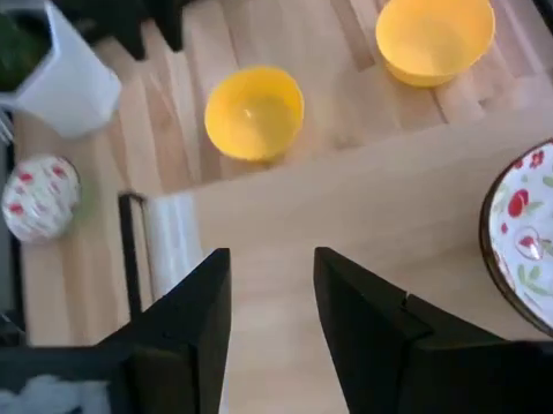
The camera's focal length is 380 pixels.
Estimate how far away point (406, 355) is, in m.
0.06
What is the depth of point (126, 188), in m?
0.52
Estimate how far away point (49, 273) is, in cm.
51.9
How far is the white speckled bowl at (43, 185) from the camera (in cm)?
52.3
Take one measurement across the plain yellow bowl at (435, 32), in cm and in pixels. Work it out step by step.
Actual size ≈ 11.6 cm
Edges: (378, 42), (491, 42)
Size in the image = 491 − 378 = 113 px
